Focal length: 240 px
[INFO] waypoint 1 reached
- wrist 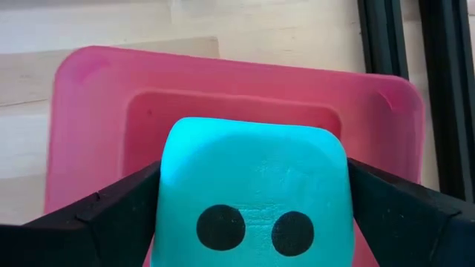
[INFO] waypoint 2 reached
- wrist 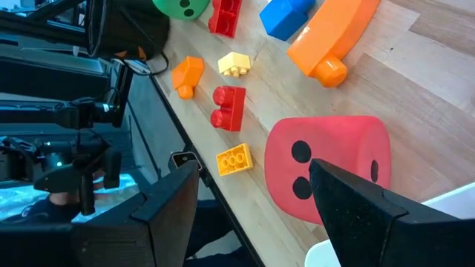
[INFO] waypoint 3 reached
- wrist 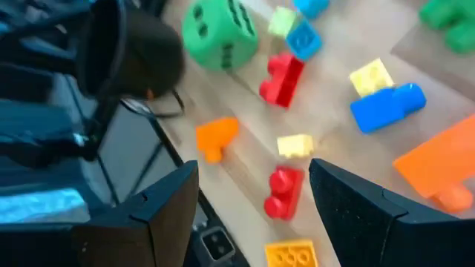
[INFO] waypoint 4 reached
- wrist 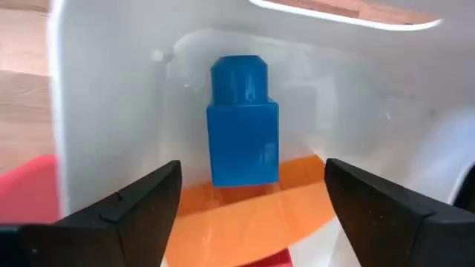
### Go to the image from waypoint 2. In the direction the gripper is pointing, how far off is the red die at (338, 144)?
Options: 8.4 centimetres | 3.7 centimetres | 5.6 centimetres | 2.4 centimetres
5.6 centimetres

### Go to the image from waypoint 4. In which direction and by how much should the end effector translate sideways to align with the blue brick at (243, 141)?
0.8 centimetres left.

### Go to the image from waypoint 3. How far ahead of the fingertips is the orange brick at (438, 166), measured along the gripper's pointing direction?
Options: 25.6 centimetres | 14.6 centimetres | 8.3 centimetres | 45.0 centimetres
8.3 centimetres

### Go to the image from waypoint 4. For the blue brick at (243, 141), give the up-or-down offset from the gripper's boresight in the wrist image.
1.5 centimetres up.

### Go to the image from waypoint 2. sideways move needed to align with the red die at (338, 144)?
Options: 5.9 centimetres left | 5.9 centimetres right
5.9 centimetres right

